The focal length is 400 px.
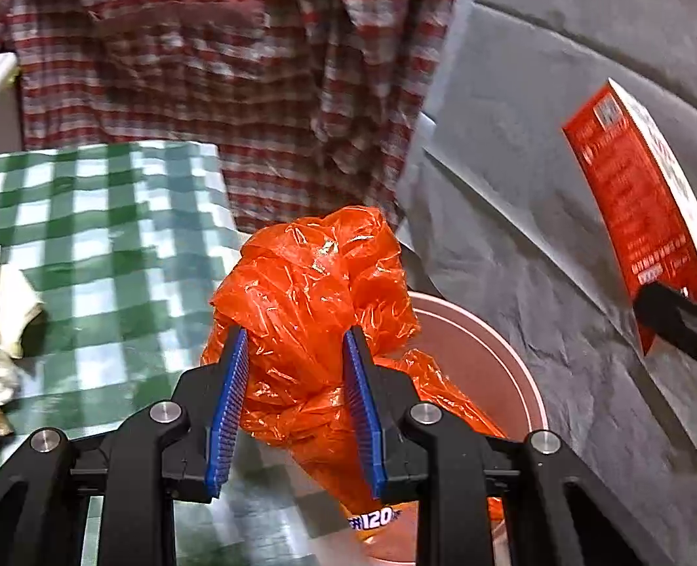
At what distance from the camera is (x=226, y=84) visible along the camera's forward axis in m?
0.553

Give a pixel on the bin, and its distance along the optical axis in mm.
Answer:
(481,352), 384 mm

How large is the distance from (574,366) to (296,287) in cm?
33.4

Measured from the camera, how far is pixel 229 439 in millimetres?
84

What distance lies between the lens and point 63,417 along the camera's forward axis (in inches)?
7.63

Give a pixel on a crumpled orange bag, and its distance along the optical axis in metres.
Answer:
(316, 306), 0.120 metres

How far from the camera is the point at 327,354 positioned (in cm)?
12.1

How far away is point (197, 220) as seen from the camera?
33.0cm

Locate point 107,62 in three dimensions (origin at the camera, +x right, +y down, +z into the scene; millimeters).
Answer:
(-427, -391, 549)

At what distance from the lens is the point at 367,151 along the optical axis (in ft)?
1.813

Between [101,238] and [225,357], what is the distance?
25.8 cm

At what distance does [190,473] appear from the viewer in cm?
6.5

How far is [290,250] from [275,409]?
0.054 m

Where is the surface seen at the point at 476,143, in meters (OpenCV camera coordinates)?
(0.143, -0.147, 0.405)

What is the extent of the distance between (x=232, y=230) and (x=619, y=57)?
37.3 cm

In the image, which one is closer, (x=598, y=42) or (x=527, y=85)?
(x=598, y=42)

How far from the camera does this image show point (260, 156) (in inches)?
26.35

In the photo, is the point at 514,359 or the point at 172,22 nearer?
the point at 514,359

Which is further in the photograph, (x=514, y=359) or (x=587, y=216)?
(x=514, y=359)

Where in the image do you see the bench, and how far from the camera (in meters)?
(87,215), 0.298 meters
